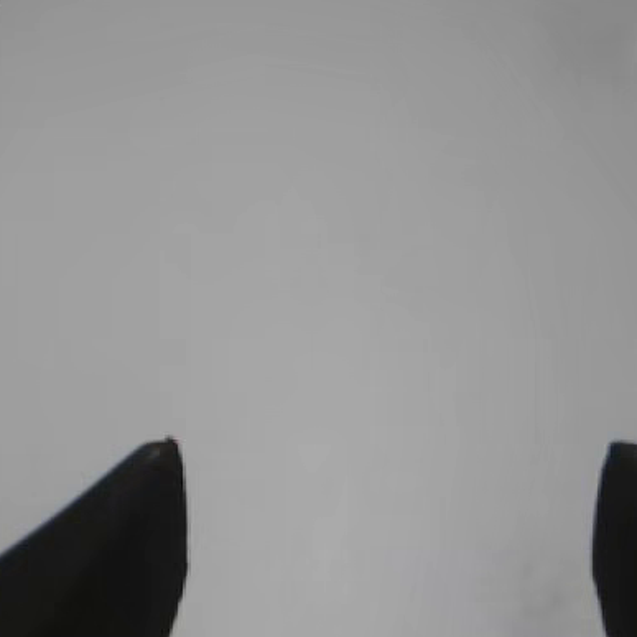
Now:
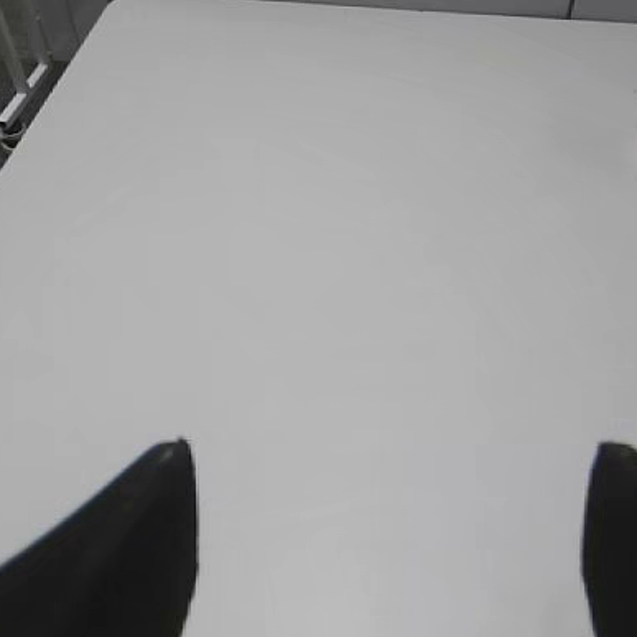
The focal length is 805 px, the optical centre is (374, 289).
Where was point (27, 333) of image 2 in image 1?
[0, 268]
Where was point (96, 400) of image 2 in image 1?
[76, 343]
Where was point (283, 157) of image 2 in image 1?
[262, 60]
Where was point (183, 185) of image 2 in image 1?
[155, 95]
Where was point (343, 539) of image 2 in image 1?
[324, 487]
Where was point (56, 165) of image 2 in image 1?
[18, 70]
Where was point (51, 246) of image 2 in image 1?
[19, 167]
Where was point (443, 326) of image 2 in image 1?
[428, 261]
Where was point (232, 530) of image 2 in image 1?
[217, 479]
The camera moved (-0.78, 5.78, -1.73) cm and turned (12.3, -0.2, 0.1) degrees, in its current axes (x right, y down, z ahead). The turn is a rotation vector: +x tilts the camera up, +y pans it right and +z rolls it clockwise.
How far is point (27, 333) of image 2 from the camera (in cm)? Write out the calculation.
In image 1: (0, 268)
Lens distortion: small
Corrected for the turn = (0, 268) rotated by (-12.3, 0.2, -0.1) degrees = (-3, 443)
Parallax in y = 443 − 333 = 110 px
Pixels from centre = 443 − 289 = 154 px
Depth = (focal length × move down − pixels from centre × move ahead) ÷ parallax = (805 × 5.78 − 154 × (-1.73)) ÷ 110 = (4652.9 − (-266.42)) ÷ 110 = 4919.32 ÷ 110 = 44.7 cm
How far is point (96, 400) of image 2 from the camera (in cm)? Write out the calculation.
In image 1: (76, 343)
Lens distortion: small
Corrected for the turn = (76, 343) rotated by (-12.3, 0.2, -0.1) degrees = (68, 522)
Parallax in y = 522 − 400 = 122 px
Pixels from centre = 522 − 289 = 233 px
Depth = (focal length × move down − pixels from centre × move ahead) ÷ parallax = (805 × 5.78 − 233 × (-1.73)) ÷ 122 = (4652.9 − (-403.09)) ÷ 122 = 5055.99 ÷ 122 = 41.4 cm
